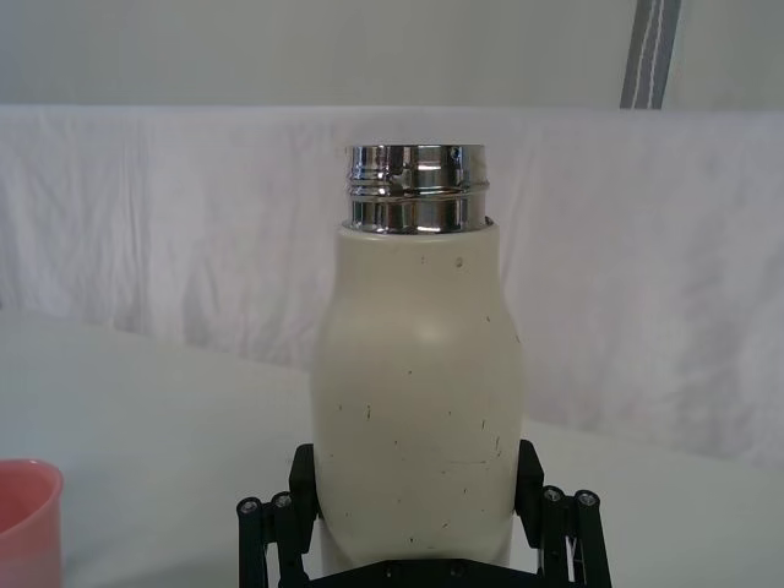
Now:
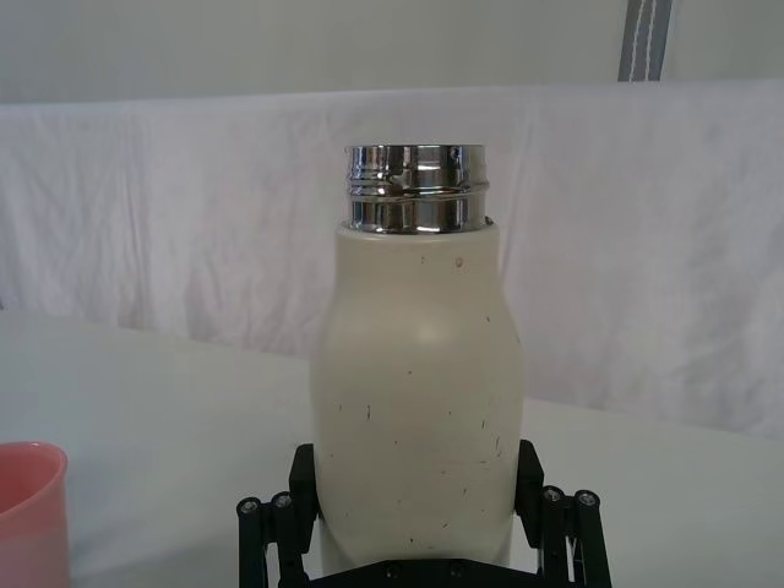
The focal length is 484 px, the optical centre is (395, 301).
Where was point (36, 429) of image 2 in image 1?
[30, 435]
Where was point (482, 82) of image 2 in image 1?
[486, 98]
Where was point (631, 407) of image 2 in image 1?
[624, 429]
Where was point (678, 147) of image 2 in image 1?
[677, 175]
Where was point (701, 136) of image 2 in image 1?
[701, 165]
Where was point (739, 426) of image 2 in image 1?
[730, 452]
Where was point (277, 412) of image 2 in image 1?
[272, 425]
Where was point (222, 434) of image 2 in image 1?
[217, 446]
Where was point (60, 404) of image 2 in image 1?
[56, 410]
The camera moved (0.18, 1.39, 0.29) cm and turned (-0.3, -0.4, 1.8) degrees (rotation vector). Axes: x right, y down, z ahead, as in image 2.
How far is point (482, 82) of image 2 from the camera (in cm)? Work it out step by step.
Match in image 1: (486, 98)
Lens distortion: small
Corrected for the turn = (486, 98) rotated by (0.3, 0.4, -1.8) degrees = (483, 92)
Disparity in y = 92 − 82 = 10 px
Pixels from centre = 92 − 301 = -209 px
Depth = (focal length × move down − pixels from centre × move ahead) ÷ disparity = (484 × 1.39 − (-209) × 0.29) ÷ 10 = (672.76 − (-60.61)) ÷ 10 = 733.37 ÷ 10 = 73.3 cm
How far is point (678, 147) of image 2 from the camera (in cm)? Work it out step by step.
Match in image 1: (677, 175)
Lens distortion: small
Corrected for the turn = (677, 175) rotated by (0.3, 0.4, -1.8) degrees = (678, 163)
Disparity in y = 163 − 147 = 16 px
Pixels from centre = 163 − 301 = -138 px
Depth = (focal length × move down − pixels from centre × move ahead) ÷ disparity = (484 × 1.39 − (-138) × 0.29) ÷ 16 = (672.76 − (-40.02)) ÷ 16 = 712.78 ÷ 16 = 44.5 cm
